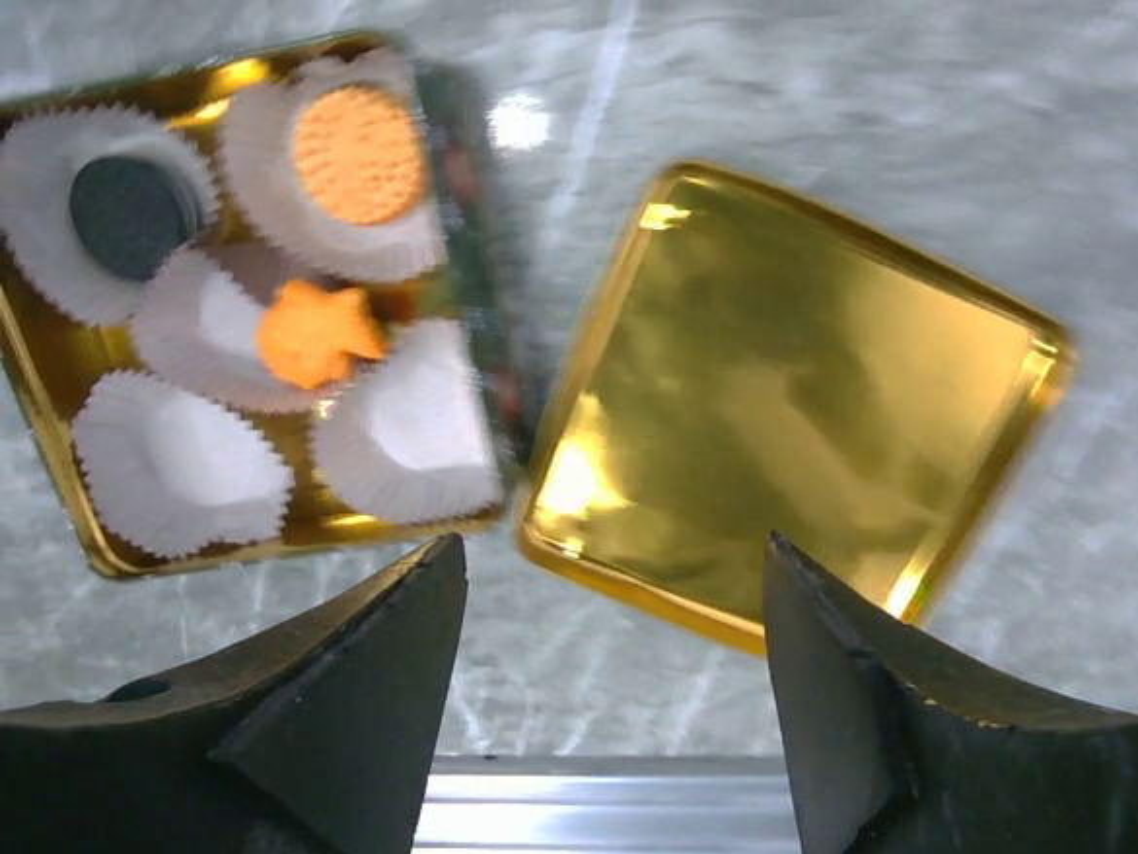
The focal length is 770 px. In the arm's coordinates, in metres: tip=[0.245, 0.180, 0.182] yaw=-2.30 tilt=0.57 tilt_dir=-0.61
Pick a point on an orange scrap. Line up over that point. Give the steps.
Orange scrap: at (314, 331)
Going straight down, the gripper lands at: (659, 383)
Error right in the picture ~ -0.125 m
Error up in the picture ~ 0.024 m
Picture right, in the arm's axes = (cos(yaw), sin(yaw)) = (cos(-2.30), sin(-2.30)) = (-0.666, -0.746)
Picture up, in the arm's axes = (-sin(yaw), cos(yaw)) = (0.746, -0.666)
Move = error right * picture right + error up * picture up = -0.125 * (-0.666, -0.746) + 0.024 * (0.746, -0.666) = (0.101, 0.077) m
Goal = tip + move = (0.245, 0.180) + (0.101, 0.077) = (0.346, 0.257) m
Length of the move = sqrt(0.101**2 + 0.077**2) = 0.127 m
Lined up already (within 0.02 m)? 0.127 >= 0.02, so no
